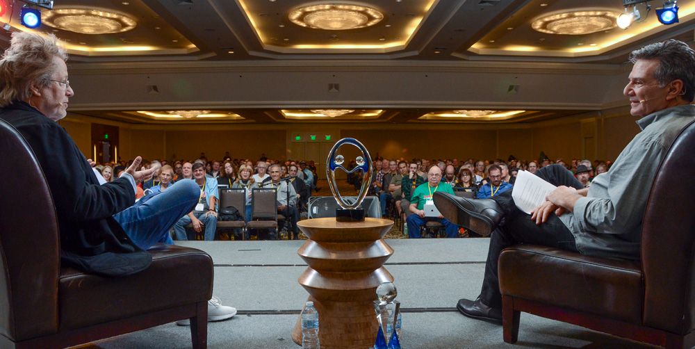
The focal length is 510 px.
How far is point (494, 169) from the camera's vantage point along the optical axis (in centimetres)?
629

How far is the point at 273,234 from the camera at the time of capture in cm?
611

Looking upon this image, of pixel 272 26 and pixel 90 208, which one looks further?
pixel 272 26

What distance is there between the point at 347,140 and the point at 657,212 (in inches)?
44.7

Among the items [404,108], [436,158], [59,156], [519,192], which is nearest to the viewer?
[59,156]

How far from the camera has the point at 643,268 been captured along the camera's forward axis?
5.39 ft

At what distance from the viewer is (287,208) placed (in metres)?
6.45

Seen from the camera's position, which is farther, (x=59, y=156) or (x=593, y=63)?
(x=593, y=63)

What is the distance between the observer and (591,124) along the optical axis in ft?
53.5

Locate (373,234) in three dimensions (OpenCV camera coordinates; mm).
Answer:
(101, 233, 1983)

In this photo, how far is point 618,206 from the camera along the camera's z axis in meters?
1.71

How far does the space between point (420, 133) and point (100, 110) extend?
12644 millimetres

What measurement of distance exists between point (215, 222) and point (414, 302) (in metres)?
3.69

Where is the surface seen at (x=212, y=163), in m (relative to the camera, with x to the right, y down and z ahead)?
(-3.78, -0.32, 14.34)

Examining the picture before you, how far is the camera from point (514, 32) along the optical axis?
36.0ft

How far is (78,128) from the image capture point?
16.5m

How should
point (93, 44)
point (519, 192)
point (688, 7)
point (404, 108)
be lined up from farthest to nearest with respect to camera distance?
point (404, 108), point (93, 44), point (688, 7), point (519, 192)

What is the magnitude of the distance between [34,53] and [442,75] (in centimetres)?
1235

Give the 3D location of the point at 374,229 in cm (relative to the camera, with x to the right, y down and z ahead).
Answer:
(11, 21, 197)

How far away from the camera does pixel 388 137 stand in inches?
851

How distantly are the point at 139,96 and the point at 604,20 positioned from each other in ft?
36.9

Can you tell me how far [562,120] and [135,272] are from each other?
18436 millimetres

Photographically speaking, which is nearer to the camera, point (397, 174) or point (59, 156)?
point (59, 156)
